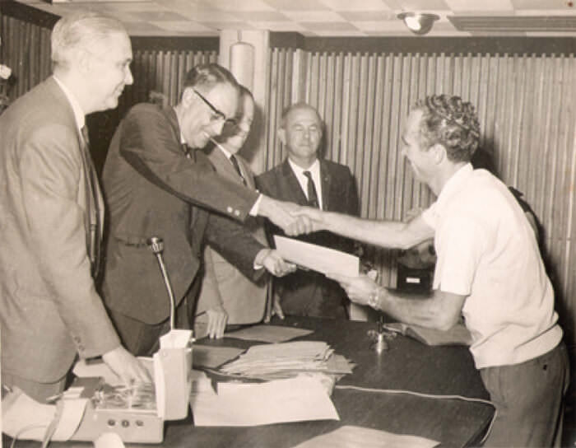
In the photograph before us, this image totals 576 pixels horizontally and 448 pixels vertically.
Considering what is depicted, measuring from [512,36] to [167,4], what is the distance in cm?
283

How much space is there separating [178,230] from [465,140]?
114 centimetres

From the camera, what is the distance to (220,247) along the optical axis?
336 cm

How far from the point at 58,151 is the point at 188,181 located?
91cm

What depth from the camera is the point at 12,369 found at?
6.61ft

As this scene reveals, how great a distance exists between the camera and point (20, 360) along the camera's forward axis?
6.58 ft

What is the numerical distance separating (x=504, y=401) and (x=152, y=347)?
1385 millimetres

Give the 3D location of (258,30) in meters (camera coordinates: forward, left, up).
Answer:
(5.99, 0.24, 1.62)

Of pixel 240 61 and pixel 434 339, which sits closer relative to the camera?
pixel 434 339

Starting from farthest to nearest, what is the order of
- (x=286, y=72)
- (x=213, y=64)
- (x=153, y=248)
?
(x=286, y=72) > (x=213, y=64) > (x=153, y=248)

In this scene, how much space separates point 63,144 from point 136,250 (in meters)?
0.87

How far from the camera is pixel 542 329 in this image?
7.64ft

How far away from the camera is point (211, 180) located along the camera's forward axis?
2814 mm

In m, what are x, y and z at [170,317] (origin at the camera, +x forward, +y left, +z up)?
(2.84, 0.46, -0.37)

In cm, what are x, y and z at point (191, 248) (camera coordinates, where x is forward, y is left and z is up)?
(288, 39, -10)

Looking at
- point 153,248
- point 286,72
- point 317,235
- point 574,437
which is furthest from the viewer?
point 286,72

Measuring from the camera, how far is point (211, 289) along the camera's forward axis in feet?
10.4

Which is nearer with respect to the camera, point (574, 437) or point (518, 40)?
point (574, 437)

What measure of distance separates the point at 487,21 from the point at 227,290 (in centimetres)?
303

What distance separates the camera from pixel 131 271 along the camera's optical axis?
2.70 metres

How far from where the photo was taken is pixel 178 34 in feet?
20.9

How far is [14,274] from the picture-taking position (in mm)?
1971

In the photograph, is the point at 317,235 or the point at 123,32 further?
the point at 317,235
